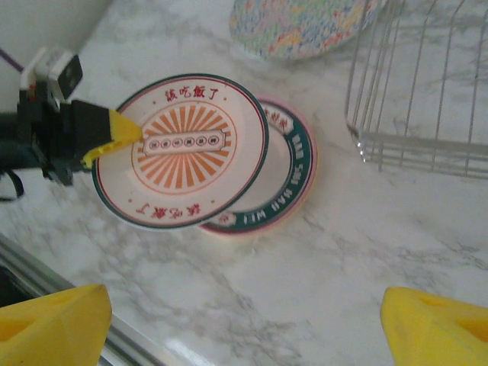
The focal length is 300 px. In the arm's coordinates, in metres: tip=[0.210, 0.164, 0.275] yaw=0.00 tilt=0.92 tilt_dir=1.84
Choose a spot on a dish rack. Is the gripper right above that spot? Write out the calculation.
Dish rack: pixel (417, 97)
Going straight down, the gripper lands at: (328, 319)
Error right in the picture ≈ 0.138 m
Error up in the picture ≈ 0.253 m
Picture right, in the arm's axes = (cos(yaw), sin(yaw)) = (cos(0.00), sin(0.00)) = (1.000, 0.000)
Picture up, in the arm's axes = (-sin(yaw), cos(yaw)) = (0.000, 1.000)
Move = error right × picture right + error up × picture up = 0.138 × (1.000, 0.000) + 0.253 × (0.000, 1.000) = (0.138, 0.253) m
Goal = tip + move = (0.210, 0.164) + (0.138, 0.253) = (0.348, 0.417) m
Distance to move = √(0.138² + 0.253²) = 0.288 m
Lined up (within 0.02 m)? 0.288 ≥ 0.02, so no
